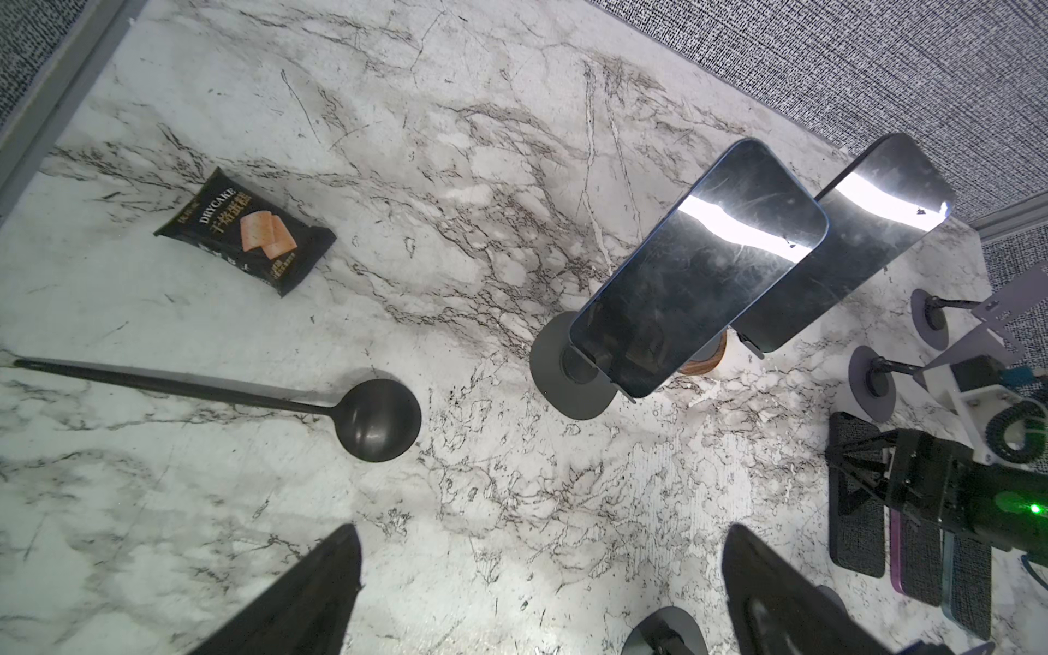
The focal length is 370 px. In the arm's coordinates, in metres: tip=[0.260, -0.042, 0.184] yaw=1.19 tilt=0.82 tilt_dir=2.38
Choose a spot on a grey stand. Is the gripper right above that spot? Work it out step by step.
Grey stand: pixel (573, 383)
Spot straight below the gripper: (442, 482)
Gap right in the image ≈ 0.098 m
Gap up in the image ≈ 0.066 m
Image right, in the arm's axes = (cos(yaw), sin(yaw)) = (cos(1.19), sin(1.19)) = (0.372, 0.928)
Image up, in the arm's axes = (-sin(yaw), cos(yaw)) = (-0.928, 0.372)
Move = gap right × image right + gap up × image up = 0.098 × (0.372, 0.928) + 0.066 × (-0.928, 0.372) = (-0.025, 0.115) m
Target = tip + move = (0.260, -0.042) + (-0.025, 0.115) = (0.235, 0.073) m
Length of the move = √((-0.025)² + 0.115²) = 0.118 m
Lined up (within 0.02 m)? 0.118 ≥ 0.02, so no
